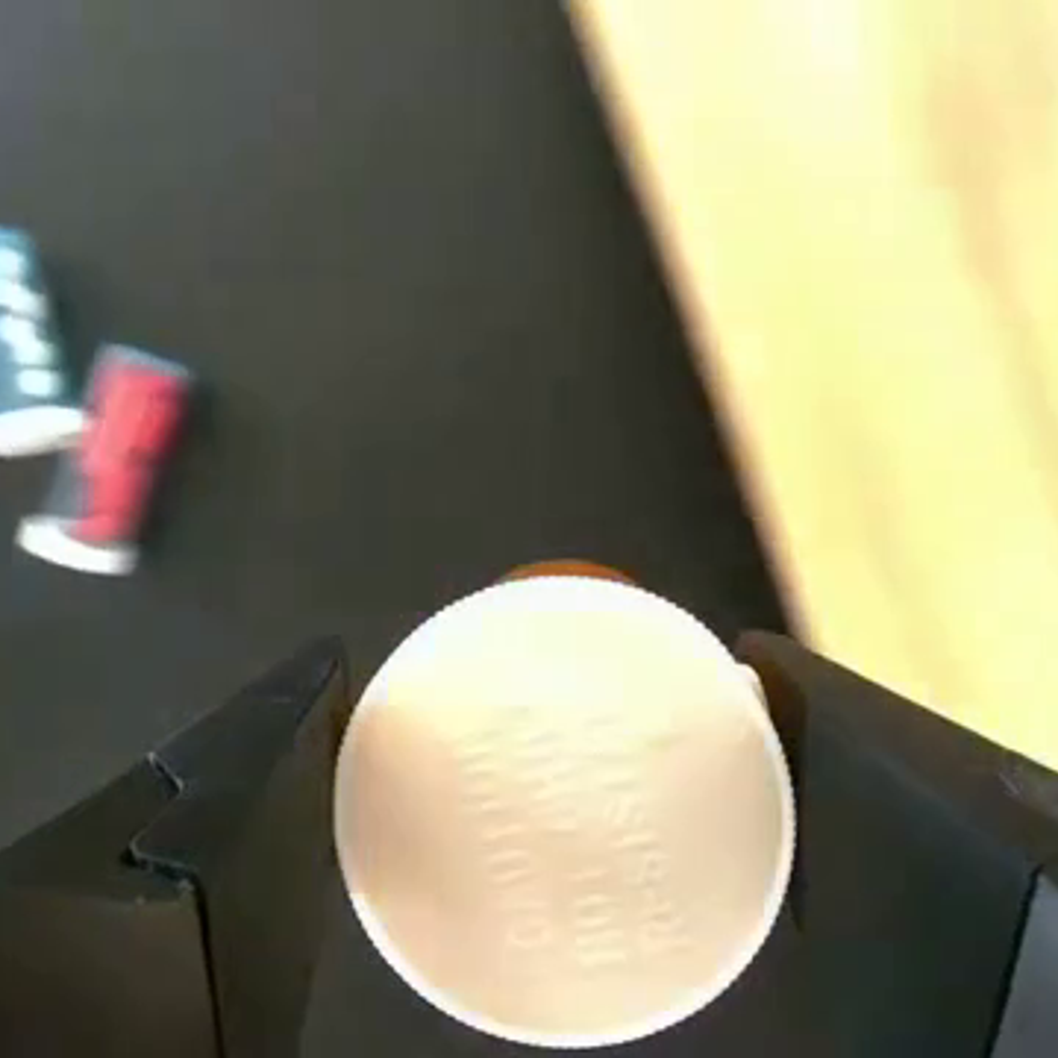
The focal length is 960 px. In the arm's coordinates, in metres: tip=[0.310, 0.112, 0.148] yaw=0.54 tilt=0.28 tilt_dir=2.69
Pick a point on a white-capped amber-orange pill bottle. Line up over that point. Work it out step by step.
White-capped amber-orange pill bottle: at (565, 809)
Spot straight below the gripper: (571, 691)
Offset right in the picture ≈ 0.000 m
Offset up in the picture ≈ -0.006 m
Picture right, in the arm's axes = (cos(yaw), sin(yaw)) = (cos(0.54), sin(0.54)) = (0.858, 0.514)
Picture up, in the arm's axes = (-sin(yaw), cos(yaw)) = (-0.514, 0.858)
Move = offset right * picture right + offset up * picture up = 0.000 * (0.858, 0.514) + (-0.006) * (-0.514, 0.858) = (0.003, -0.005) m
Goal = tip + move = (0.310, 0.112) + (0.003, -0.005) = (0.313, 0.107) m
Length of the move = sqrt(0.003^2 + (-0.005)^2) = 0.006 m
Lined up before the move (within 0.02 m)? 0.006 < 0.02, so yes
